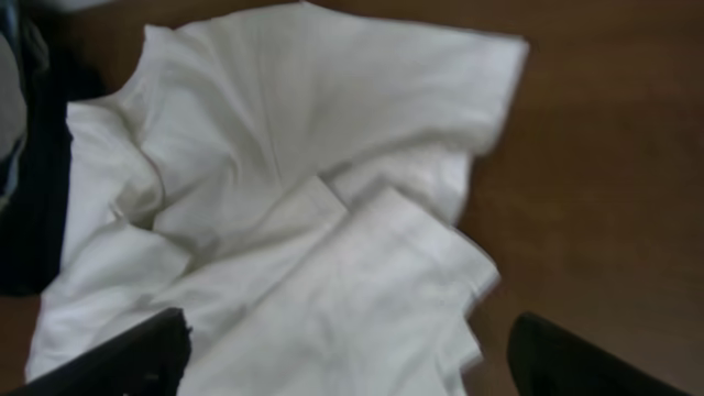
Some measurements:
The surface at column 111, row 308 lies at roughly 0.305 m from the camera.
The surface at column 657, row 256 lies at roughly 0.192 m from the camera.
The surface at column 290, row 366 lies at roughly 0.263 m from the camera.
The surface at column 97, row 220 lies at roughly 0.347 m from the camera.
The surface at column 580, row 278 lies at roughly 0.204 m from the camera.
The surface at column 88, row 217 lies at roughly 0.353 m from the camera.
